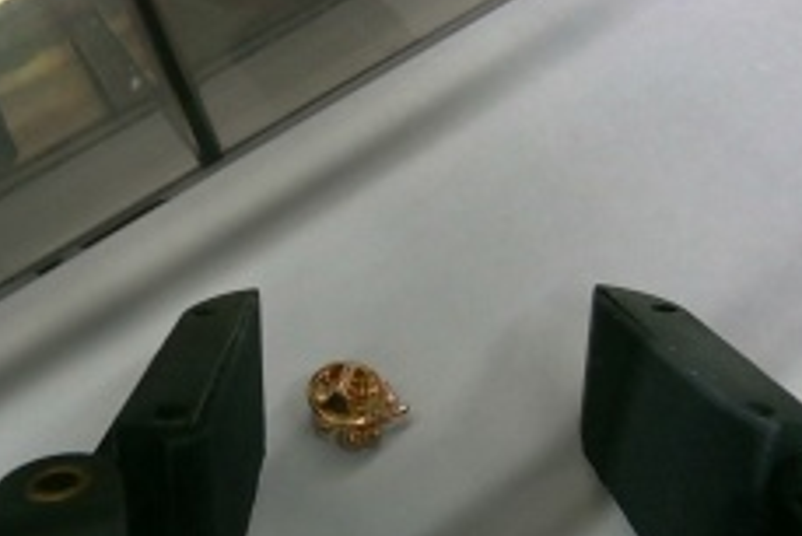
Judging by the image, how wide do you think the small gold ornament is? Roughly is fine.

approx. 13 mm

